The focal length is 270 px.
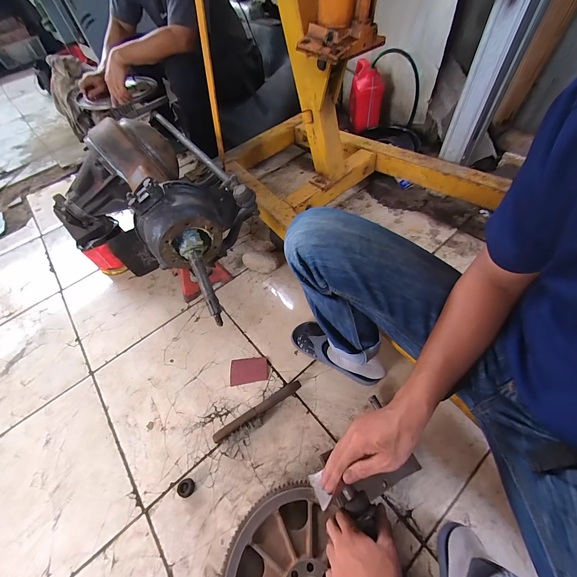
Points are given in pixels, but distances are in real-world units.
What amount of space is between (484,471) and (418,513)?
0.538 feet

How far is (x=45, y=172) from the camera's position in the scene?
1.458m

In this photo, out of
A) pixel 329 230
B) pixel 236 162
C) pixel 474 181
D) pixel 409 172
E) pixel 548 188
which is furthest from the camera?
pixel 236 162

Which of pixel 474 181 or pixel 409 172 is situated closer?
pixel 474 181

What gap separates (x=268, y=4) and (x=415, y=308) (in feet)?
5.303

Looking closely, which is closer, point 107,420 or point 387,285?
point 387,285

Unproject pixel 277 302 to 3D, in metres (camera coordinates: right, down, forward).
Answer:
(-0.036, 0.046, 0.879)

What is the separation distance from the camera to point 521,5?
23.21 inches

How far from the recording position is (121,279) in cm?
97.5

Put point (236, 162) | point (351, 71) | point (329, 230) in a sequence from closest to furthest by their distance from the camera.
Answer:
point (329, 230) → point (236, 162) → point (351, 71)

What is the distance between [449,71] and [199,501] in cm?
163.9

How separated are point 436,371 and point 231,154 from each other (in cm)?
106.7

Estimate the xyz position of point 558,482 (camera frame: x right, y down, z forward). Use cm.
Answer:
(30.0, 21.5, 30.0)

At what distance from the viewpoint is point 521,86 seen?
878 millimetres

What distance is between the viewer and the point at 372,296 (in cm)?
40.8

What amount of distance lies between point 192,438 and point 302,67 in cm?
95.6

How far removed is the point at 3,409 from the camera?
73.8cm

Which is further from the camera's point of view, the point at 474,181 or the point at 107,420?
the point at 474,181

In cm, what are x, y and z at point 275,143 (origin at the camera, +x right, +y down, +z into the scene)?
(-5.7, -62.0, 115.5)

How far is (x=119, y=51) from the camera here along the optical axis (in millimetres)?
862

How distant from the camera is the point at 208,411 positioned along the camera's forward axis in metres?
0.696

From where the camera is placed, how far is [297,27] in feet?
2.043

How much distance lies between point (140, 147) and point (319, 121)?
1.648 feet
